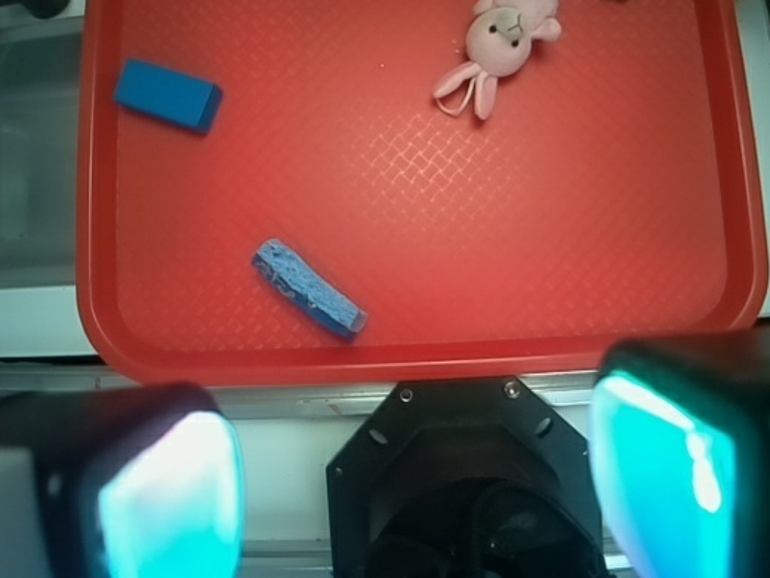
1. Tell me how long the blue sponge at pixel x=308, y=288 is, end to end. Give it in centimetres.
7.0
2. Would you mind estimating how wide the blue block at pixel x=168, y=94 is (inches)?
1.2
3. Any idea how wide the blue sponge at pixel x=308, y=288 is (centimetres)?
2.0
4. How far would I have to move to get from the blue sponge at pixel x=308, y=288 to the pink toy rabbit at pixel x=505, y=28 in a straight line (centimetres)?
17.7
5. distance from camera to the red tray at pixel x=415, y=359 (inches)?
10.9
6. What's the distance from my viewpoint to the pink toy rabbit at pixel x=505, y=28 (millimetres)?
266
